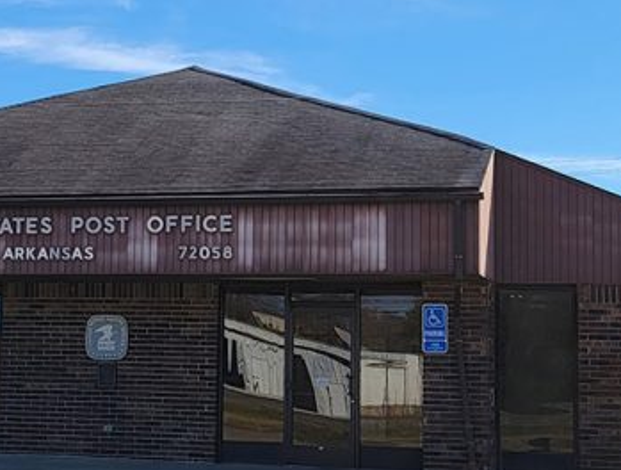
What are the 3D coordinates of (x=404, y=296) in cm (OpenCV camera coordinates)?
(123, 81, 1728)

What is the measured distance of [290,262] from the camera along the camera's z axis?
52.6 ft

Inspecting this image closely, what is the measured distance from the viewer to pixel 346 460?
17.2 meters

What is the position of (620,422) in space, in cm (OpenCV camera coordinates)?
(389, 237, 1689)

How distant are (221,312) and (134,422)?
6.35 feet

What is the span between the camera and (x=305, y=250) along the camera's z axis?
52.5 feet

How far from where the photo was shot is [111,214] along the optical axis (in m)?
16.5

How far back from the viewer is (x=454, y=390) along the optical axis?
54.2 ft

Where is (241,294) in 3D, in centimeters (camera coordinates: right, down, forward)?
(-95, 82, 1764)

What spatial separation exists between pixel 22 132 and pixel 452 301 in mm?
7535

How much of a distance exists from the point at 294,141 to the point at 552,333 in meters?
4.39

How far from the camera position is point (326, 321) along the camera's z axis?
1745 cm

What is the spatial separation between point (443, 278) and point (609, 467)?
3.28 meters

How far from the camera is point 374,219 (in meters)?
15.8

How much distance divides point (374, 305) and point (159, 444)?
11.4 feet

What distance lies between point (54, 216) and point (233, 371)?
3.27m

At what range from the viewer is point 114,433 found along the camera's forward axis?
57.8 ft

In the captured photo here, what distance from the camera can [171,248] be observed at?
1635 cm
